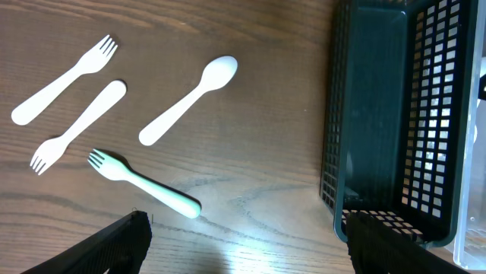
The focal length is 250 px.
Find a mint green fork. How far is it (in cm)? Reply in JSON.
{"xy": [110, 167], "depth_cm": 30.9}
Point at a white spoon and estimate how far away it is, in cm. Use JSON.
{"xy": [220, 69], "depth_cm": 31.3}
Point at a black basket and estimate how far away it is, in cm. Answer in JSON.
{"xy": [400, 67], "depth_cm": 32.6}
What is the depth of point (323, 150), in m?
0.326
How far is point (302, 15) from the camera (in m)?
0.321
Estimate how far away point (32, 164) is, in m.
0.312
